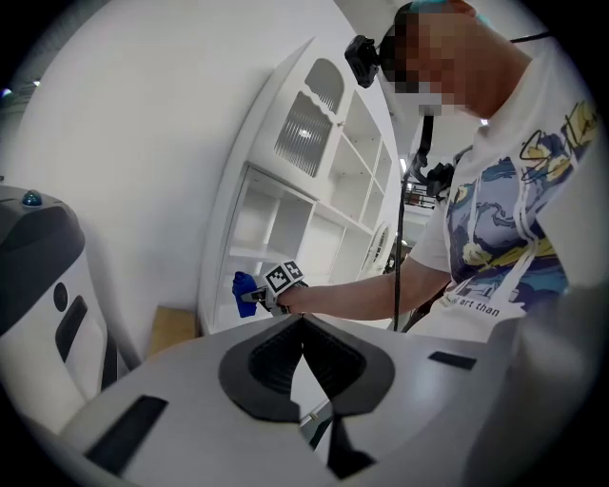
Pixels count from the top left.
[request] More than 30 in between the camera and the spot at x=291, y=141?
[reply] no
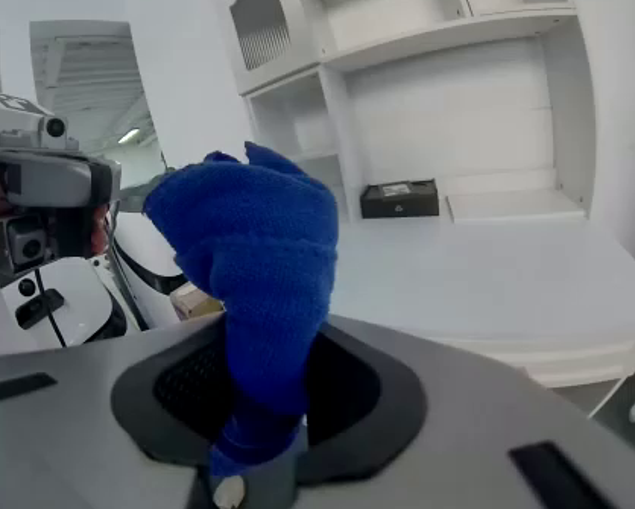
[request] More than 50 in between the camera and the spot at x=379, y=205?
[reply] no
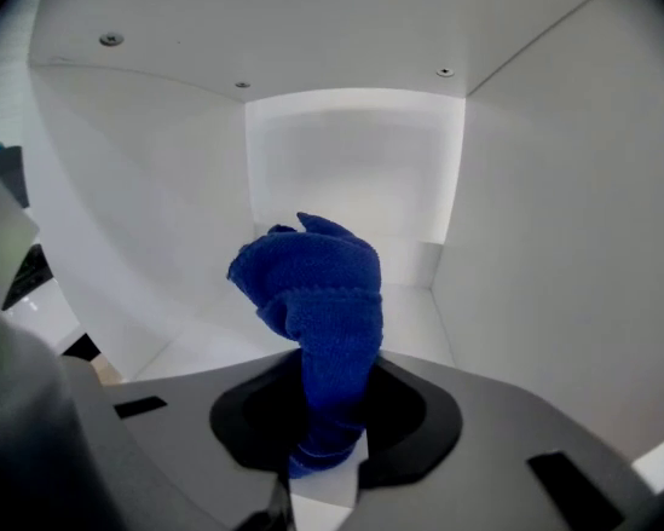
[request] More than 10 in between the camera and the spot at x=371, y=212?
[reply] no
